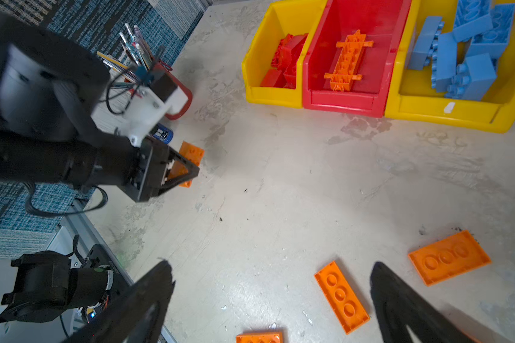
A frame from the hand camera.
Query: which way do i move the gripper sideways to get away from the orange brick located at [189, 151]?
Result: right
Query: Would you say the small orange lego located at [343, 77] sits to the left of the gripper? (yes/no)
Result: No
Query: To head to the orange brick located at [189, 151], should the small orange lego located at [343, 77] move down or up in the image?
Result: down
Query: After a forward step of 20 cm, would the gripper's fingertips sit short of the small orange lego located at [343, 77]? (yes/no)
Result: Yes
